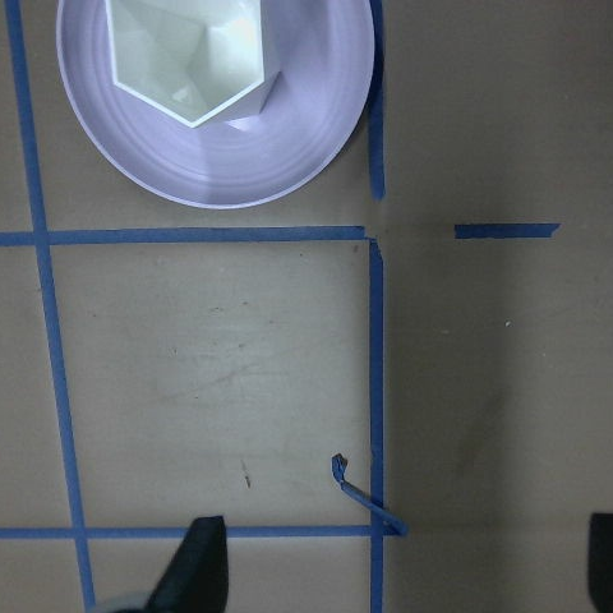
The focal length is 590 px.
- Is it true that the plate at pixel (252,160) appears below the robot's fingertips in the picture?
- No.
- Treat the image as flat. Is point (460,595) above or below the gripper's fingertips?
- In the image, point (460,595) is below the gripper's fingertips.
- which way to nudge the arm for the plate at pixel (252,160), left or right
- Left for the plate at pixel (252,160).
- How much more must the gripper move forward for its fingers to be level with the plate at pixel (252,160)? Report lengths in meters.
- 0.258m ahead.
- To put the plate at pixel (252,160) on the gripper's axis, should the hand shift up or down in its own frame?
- Shift up.
